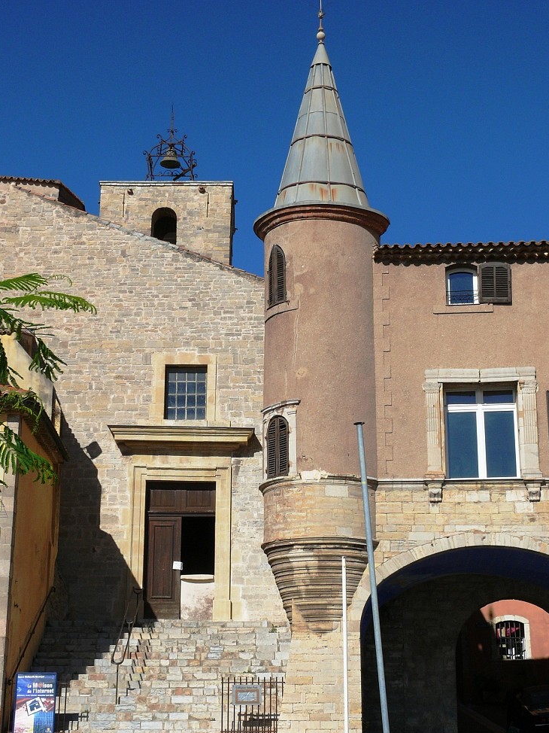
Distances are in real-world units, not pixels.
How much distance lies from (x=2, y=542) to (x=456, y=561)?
808 centimetres

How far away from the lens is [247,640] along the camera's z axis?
875 inches

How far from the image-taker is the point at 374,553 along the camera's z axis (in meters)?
19.5

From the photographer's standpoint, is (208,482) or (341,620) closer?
(341,620)

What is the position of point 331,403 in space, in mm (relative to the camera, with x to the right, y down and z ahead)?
(991, 650, 19952)

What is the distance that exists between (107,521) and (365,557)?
8046 mm

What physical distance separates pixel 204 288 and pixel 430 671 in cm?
1013

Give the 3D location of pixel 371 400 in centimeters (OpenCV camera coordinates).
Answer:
(173, 61, 2030)

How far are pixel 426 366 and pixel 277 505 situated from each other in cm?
363

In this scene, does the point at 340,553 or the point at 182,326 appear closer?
the point at 340,553

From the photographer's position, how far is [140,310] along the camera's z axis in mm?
27047

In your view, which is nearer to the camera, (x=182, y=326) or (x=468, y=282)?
(x=468, y=282)

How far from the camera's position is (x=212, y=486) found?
26.1 m

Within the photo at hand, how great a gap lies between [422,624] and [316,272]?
838 centimetres

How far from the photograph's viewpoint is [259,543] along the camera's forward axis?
25195mm

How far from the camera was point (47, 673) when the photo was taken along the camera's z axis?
18742mm

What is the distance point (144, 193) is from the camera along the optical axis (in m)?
33.4

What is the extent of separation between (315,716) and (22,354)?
10.1m

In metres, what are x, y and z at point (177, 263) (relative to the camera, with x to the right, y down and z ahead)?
(-2.33, -2.48, 27.40)

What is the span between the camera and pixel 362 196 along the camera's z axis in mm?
21383

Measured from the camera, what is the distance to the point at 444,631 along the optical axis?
79.6ft
